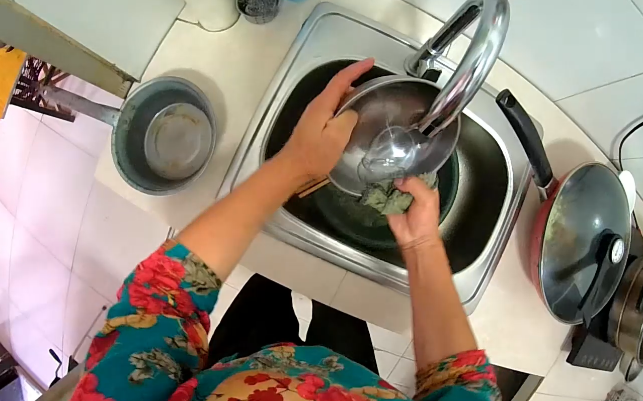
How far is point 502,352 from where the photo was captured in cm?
50.2

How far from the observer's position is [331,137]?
28.2cm

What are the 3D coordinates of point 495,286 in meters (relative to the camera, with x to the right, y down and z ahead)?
(0.319, 0.158, 0.490)

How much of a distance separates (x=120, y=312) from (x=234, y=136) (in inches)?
12.65

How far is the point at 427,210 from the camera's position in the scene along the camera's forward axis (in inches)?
14.51

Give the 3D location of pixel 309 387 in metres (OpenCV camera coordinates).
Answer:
(-0.011, 0.161, 0.231)

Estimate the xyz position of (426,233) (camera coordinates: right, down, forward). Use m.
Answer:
(0.134, 0.042, 0.379)

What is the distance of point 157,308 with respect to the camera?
0.773ft

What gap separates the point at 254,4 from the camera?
40.6cm

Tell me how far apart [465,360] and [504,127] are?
0.410 metres

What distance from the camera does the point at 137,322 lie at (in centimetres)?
20.8

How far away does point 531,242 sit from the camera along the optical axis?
453 mm

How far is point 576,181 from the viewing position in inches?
18.07

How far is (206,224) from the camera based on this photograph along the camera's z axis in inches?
10.55
